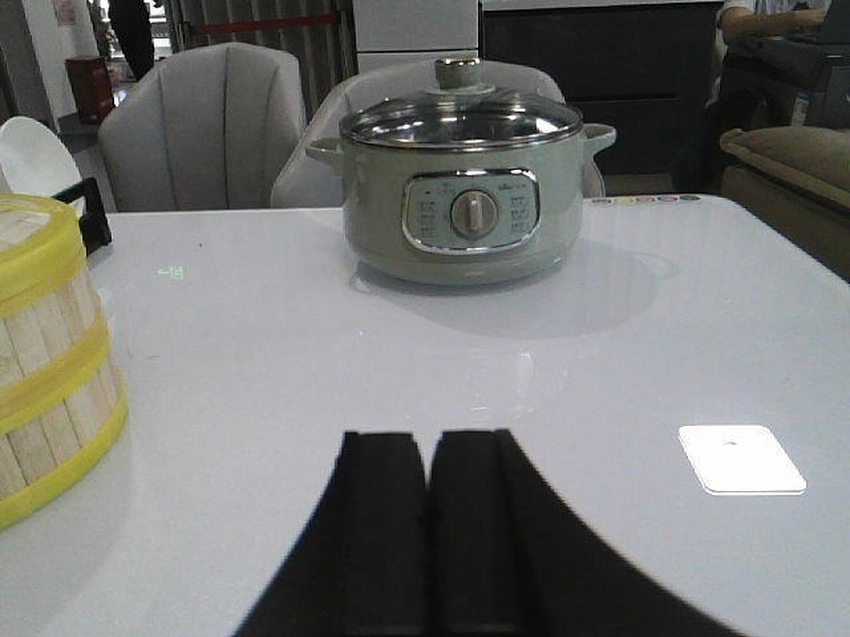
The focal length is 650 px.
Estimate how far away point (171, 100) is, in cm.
151.6
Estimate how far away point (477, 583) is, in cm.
8.3
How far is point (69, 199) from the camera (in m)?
0.712
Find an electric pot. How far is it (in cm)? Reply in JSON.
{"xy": [461, 171], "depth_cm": 55.4}
